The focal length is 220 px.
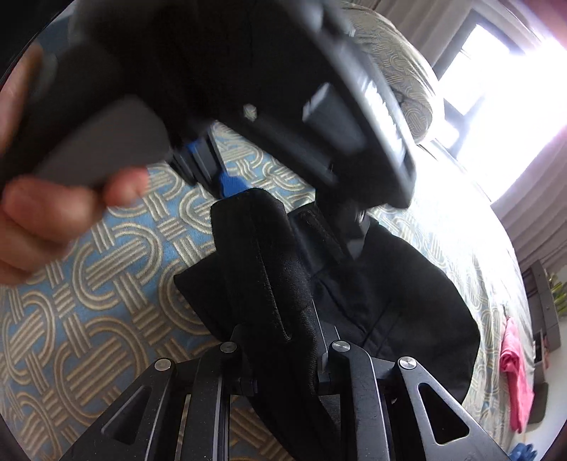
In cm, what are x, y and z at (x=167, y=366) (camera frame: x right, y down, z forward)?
(-4.4, 4.5, 6.6)

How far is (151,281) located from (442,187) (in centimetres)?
73.7

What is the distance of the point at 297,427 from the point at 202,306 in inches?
4.27

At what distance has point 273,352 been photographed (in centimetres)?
7.5

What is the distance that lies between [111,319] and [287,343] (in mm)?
136

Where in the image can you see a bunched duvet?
(397, 71)

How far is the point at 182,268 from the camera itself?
162 mm

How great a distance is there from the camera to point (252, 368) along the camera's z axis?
0.075 meters

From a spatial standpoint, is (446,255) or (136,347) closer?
(136,347)

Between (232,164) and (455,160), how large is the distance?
2.435 meters

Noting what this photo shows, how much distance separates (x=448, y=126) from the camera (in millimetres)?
1489

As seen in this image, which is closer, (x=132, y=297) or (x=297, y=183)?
(x=132, y=297)

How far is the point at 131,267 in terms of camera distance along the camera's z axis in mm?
144

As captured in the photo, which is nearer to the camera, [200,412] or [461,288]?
[200,412]

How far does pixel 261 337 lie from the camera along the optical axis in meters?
0.076

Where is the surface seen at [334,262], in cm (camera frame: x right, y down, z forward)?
(4.7, 1.3, 20.0)

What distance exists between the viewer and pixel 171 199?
0.633 ft

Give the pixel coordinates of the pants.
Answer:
(262,270)

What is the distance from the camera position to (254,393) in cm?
7.2
